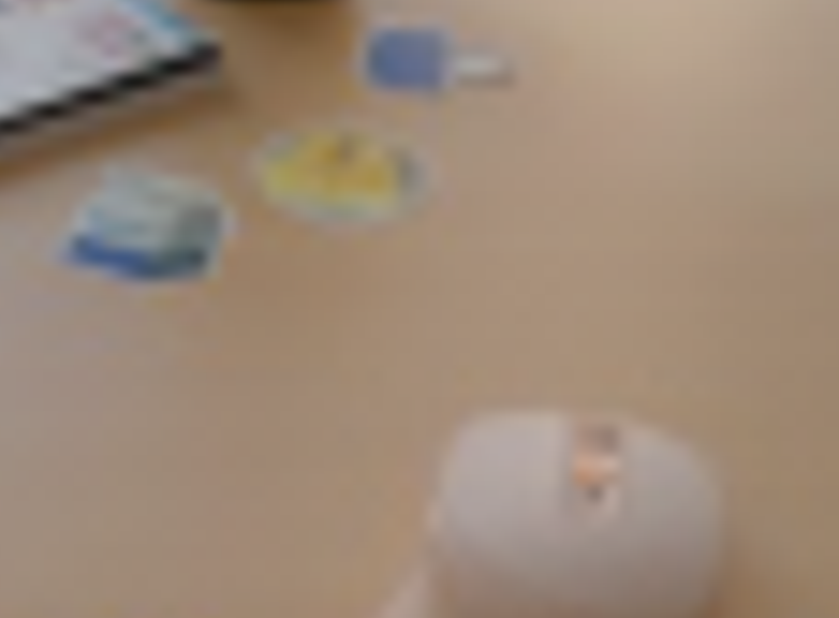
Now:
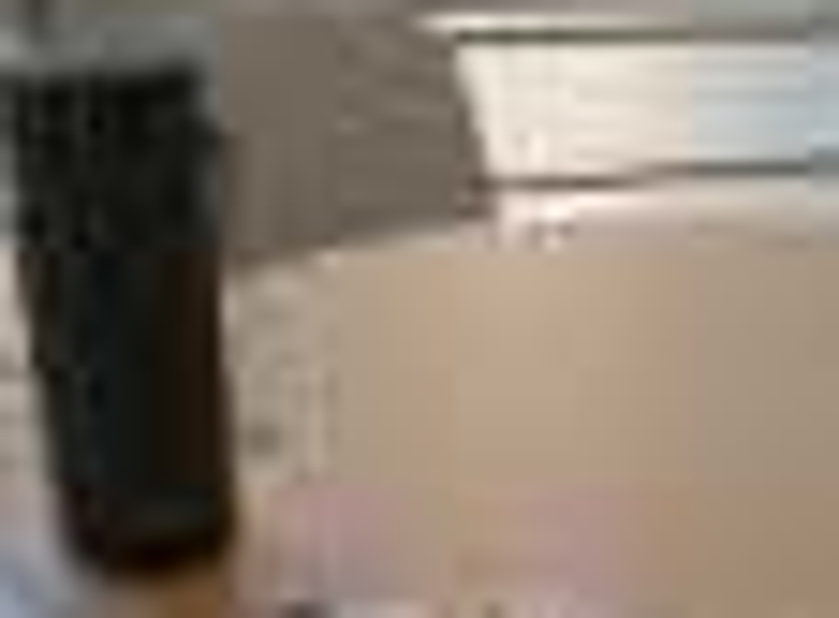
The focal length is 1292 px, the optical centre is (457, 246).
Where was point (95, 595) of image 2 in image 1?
[199, 3]
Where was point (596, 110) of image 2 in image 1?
out of view
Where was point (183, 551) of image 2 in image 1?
out of view
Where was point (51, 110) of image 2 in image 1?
out of view
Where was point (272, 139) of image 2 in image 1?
out of view
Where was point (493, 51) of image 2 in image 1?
out of view
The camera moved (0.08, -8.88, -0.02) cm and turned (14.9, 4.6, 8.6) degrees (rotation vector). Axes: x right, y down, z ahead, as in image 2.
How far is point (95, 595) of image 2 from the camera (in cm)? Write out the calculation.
In image 1: (199, 3)
Lens distortion: too large to triangulate
Estimated depth ≈ 50.4 cm
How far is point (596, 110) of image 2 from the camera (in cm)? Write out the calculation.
In image 1: out of view, so can't triangulate
Estimated depth ≈ 191.2 cm
